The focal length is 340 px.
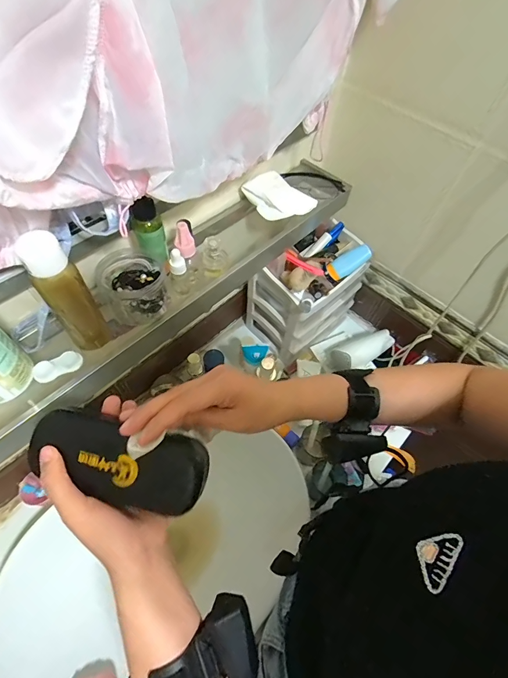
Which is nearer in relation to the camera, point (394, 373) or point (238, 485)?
point (394, 373)

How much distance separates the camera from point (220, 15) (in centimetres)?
31.4

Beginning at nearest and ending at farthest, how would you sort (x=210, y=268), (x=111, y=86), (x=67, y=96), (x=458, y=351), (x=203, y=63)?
1. (x=67, y=96)
2. (x=111, y=86)
3. (x=203, y=63)
4. (x=210, y=268)
5. (x=458, y=351)

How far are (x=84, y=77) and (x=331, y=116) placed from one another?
1.930ft

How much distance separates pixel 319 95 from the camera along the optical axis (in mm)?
456

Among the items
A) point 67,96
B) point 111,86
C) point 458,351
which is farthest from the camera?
point 458,351

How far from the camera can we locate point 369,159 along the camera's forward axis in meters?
0.680

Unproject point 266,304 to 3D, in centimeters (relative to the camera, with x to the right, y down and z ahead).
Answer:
(2.9, -8.0, 80.3)

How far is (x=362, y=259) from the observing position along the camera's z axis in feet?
2.434

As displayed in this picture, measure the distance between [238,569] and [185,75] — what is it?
2.595 ft

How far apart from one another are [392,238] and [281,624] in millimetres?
814

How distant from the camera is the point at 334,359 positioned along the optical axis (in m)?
0.845

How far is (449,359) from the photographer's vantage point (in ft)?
2.769

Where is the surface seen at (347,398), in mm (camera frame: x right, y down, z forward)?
(103, 64, 373)

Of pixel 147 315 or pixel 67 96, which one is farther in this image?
pixel 147 315

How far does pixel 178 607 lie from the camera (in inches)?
11.63

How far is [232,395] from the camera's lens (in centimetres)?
32.0

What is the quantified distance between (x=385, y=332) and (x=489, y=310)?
0.241m

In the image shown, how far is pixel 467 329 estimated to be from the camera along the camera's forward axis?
758mm

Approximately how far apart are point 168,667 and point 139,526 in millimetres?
105

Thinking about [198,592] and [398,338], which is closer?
[198,592]

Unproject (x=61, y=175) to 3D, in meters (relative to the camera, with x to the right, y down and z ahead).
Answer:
(-0.167, -0.142, 0.295)

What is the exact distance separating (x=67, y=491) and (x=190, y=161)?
0.333 meters
